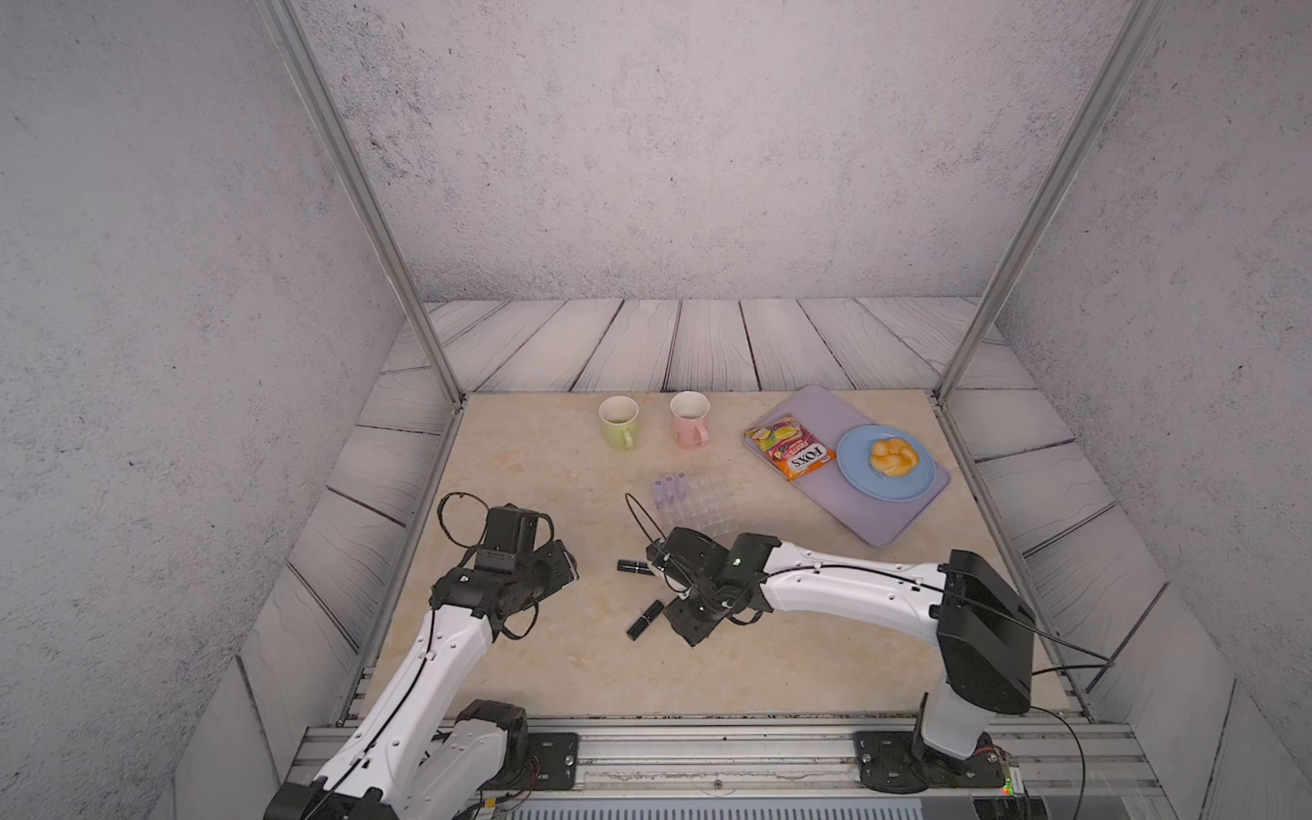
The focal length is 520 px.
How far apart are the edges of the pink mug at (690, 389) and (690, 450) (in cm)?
12.8
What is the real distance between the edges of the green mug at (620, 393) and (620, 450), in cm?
12.5
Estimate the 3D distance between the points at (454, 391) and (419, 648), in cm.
85.1
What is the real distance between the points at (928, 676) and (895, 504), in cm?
31.8
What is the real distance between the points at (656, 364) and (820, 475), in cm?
44.5
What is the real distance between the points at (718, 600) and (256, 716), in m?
0.632
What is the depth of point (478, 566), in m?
0.624
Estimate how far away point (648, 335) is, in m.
1.146
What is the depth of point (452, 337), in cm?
114.8
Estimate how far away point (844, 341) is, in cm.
116.1
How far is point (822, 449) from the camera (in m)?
1.085
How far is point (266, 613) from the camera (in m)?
0.687
